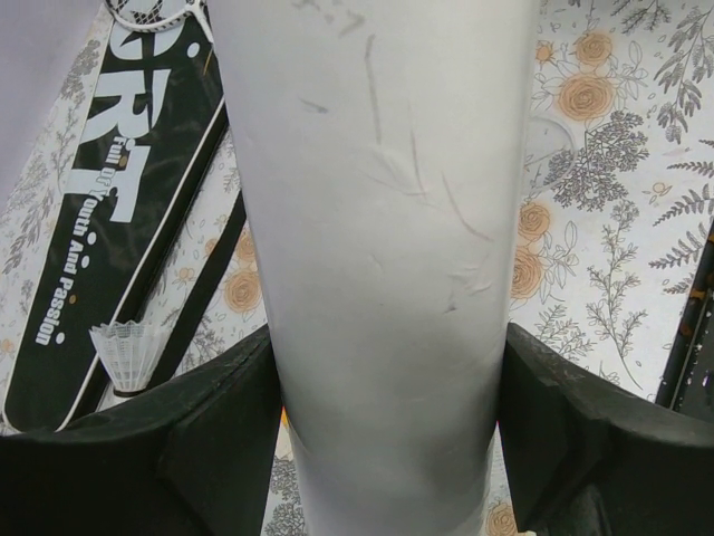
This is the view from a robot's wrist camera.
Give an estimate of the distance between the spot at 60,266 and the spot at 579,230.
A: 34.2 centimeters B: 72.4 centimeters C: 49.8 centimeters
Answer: C
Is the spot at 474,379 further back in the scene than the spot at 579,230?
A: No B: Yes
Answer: A
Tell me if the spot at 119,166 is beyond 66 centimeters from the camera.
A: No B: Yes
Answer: A
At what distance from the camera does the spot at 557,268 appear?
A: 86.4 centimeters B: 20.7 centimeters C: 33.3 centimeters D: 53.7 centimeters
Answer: C
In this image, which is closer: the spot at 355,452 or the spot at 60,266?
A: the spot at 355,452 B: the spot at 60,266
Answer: A
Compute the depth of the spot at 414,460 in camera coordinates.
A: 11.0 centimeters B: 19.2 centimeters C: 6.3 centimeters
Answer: A
